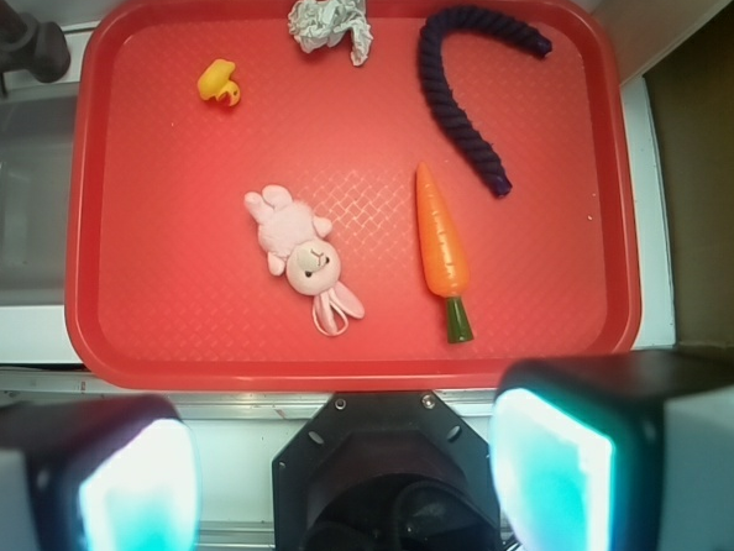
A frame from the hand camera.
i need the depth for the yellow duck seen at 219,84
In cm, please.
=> Maybe 27.8 centimetres.
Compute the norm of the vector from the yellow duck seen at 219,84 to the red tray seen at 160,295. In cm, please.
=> Estimated: 15.5 centimetres.
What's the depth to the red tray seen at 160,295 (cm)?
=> It's roughly 27.9 centimetres from the lens.
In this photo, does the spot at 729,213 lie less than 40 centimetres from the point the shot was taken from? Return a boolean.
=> true
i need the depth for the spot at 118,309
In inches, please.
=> 10.9 inches from the camera.
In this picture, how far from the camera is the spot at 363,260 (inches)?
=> 11.4 inches.
